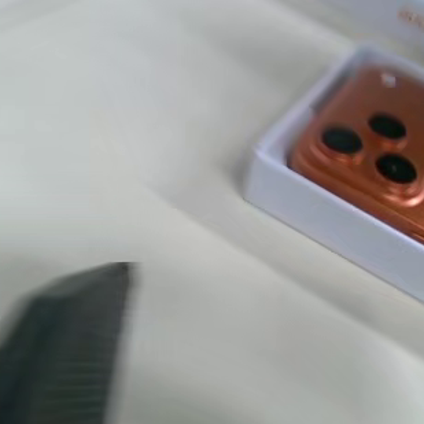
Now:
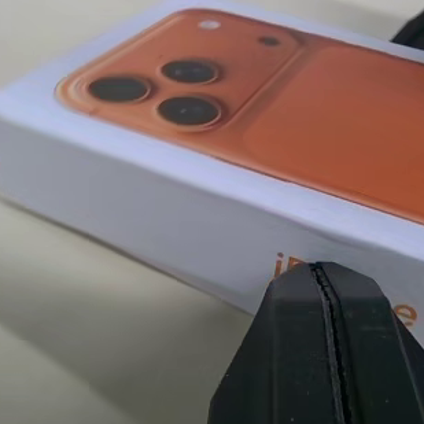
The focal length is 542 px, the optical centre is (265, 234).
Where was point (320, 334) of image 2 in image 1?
on the gripper
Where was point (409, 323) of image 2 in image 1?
out of view
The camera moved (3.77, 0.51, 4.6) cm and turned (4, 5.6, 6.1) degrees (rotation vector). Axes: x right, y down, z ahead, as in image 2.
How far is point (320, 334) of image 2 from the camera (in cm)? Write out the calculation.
In image 1: it moves with the camera, so can't triangulate
Depth ~ 7.0 cm
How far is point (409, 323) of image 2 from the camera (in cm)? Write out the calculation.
In image 1: out of view, so can't triangulate
Depth ~ 10.1 cm
